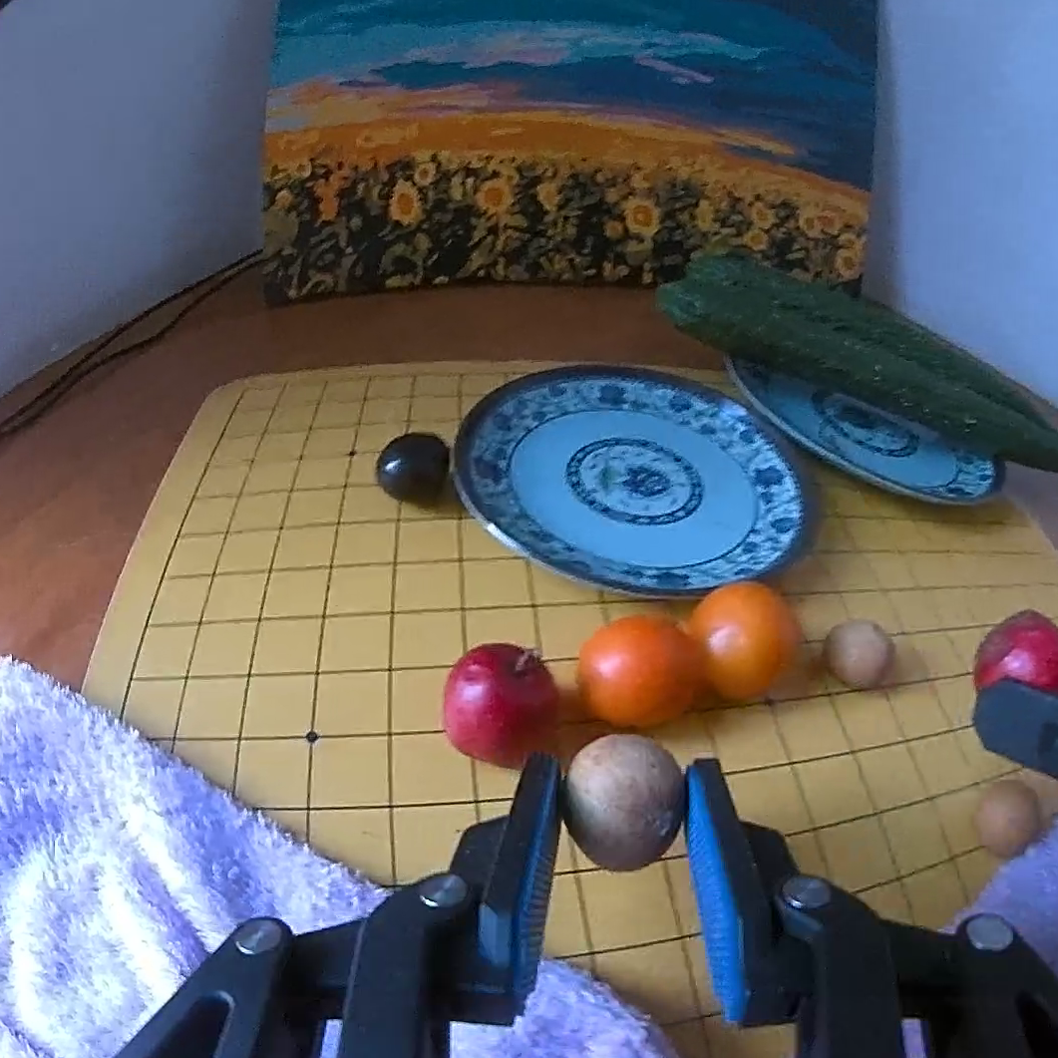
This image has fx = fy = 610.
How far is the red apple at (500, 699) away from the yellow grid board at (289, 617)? 0.089 meters
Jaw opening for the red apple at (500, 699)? 0.029 meters
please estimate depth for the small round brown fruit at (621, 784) 0.109 meters
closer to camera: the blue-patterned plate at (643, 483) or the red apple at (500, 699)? the red apple
